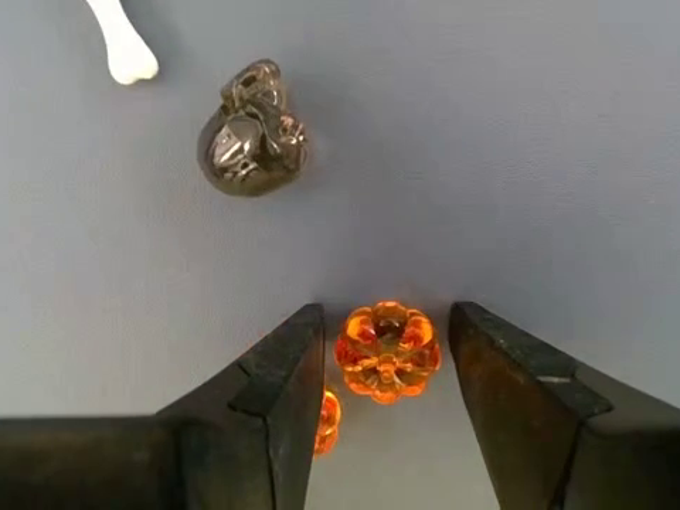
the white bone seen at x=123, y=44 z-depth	82 mm
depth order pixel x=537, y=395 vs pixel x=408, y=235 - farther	pixel x=408, y=235
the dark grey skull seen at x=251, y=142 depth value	77 mm
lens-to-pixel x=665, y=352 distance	95 mm
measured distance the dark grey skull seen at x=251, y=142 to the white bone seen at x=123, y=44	31 mm
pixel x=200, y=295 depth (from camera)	100 mm
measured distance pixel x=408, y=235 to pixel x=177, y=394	66 mm
